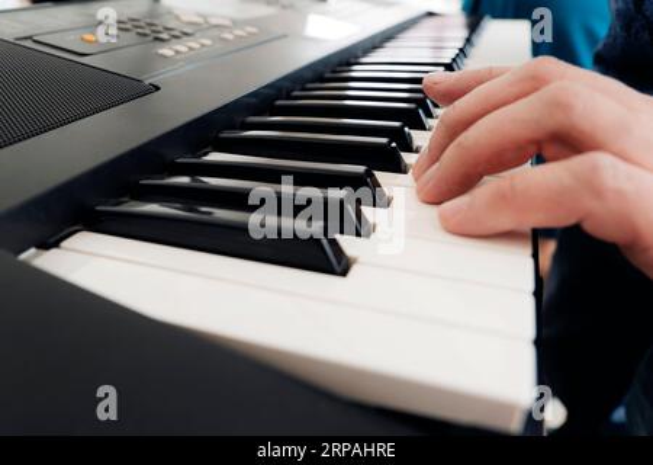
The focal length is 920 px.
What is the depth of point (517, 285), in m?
0.251
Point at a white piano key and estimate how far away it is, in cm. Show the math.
Position in the image: (330, 342)
Edge pixels: (34, 263), (530, 398)
Span in the image = √((530 - 34)² + (398 - 263)²) = 514 px
Actual span ≈ 12.7 cm
Distance = focal length · actual span / span in the image = 920 · 12.7 / 514 = 22.7 cm
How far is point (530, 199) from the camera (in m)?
0.265
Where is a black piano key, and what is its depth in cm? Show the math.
Position in the image: (224, 234)
Edge pixels: (96, 214), (346, 255)
Span in the image = √((346 - 96)² + (255 - 214)²) = 253 px
Actual span ≈ 7.4 cm
Distance = focal length · actual span / span in the image = 920 · 7.4 / 253 = 26.9 cm
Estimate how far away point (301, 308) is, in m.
0.239
